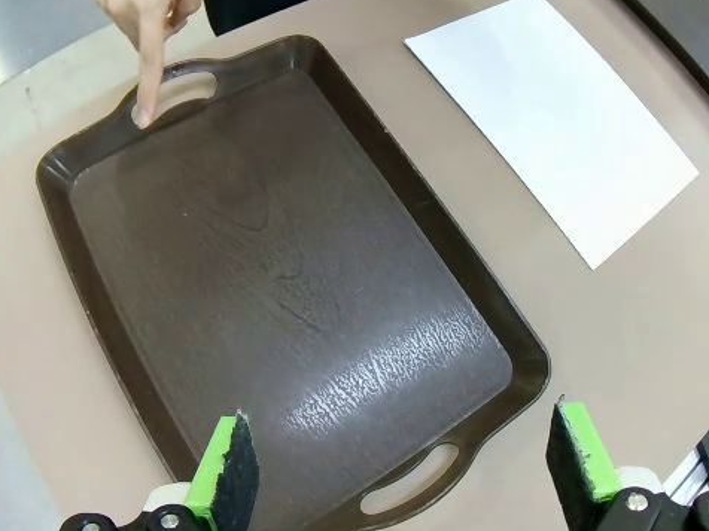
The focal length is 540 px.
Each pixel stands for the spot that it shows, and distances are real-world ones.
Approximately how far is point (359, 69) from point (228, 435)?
1.451 feet

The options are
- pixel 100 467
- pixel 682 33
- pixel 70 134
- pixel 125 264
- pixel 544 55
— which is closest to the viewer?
pixel 100 467

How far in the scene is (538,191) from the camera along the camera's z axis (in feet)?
1.568

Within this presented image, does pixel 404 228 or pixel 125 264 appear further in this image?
pixel 404 228

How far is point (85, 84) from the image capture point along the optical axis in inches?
58.41

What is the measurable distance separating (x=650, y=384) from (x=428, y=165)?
28.6cm

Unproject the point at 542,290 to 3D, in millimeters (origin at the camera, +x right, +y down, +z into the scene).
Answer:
(162, 22, 445)

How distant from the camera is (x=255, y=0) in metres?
0.710

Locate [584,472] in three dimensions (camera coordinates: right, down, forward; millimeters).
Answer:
(47, 43, 99)

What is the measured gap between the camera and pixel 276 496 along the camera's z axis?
361 mm

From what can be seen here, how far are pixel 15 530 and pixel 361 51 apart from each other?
4.462 feet

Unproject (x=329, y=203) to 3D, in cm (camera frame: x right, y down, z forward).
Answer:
(-2.1, -5.2, 44.3)

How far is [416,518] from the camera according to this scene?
0.371 meters

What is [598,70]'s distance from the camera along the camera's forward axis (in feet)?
1.788

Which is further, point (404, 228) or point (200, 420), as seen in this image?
point (404, 228)

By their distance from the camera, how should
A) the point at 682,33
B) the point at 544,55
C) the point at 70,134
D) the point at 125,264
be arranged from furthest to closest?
the point at 682,33 > the point at 544,55 > the point at 70,134 > the point at 125,264

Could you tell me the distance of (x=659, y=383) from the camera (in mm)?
430

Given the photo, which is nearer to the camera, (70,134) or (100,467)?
(100,467)

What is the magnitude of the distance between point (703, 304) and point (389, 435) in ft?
1.135

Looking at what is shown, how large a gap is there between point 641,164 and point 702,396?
0.250 metres

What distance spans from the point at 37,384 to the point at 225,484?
0.347 m

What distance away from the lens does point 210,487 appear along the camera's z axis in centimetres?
10.6

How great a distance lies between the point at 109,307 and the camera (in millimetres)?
388
